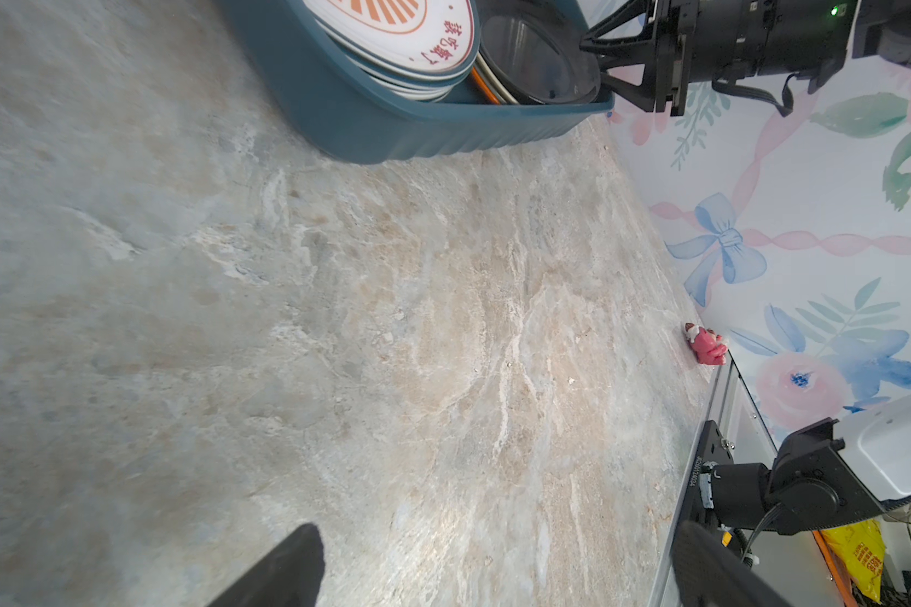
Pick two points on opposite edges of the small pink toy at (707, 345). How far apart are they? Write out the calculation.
Physical span ≈ 6.0 cm
Opposite edges: (697, 326), (718, 365)
Span in pixels = √((718 − 697)² + (365 − 326)²) = 44 px
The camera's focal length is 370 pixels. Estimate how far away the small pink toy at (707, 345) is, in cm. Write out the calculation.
Depth = focal length × physical span / span in pixels = 370 × 6.0 / 44 = 50.5 cm
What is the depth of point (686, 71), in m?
0.320
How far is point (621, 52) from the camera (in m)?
0.335
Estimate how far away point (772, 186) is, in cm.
53.2
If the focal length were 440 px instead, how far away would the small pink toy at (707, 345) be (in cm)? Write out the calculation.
Depth = focal length × physical span / span in pixels = 440 × 6.0 / 44 = 60.0 cm
